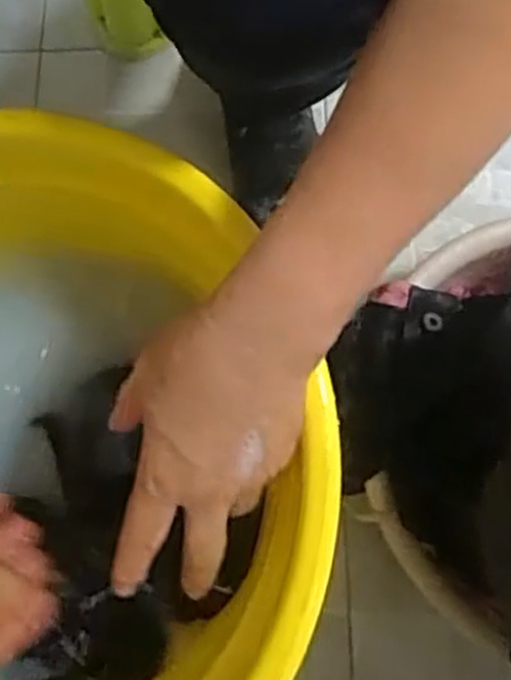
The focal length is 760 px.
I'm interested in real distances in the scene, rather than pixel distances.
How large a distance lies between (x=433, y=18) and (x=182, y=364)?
0.180m

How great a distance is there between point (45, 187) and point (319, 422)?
0.746 ft

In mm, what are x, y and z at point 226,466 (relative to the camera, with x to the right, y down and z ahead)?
(-15, 53, 369)

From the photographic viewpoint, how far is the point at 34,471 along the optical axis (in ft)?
1.800

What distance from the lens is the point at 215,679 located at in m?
0.408

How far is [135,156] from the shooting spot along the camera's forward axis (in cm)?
39.6

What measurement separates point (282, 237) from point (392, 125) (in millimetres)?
64

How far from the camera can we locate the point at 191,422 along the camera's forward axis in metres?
0.358

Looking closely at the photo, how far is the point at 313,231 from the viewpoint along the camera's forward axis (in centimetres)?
31.5

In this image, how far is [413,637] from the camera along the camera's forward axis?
29.17 inches

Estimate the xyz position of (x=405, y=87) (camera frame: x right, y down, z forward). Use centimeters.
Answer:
(5.9, -10.1, 29.4)

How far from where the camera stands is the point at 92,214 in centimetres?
48.4

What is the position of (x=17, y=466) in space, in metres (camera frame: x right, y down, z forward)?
(-0.169, 0.083, 0.547)

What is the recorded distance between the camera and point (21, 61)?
76.0cm

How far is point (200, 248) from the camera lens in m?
0.487
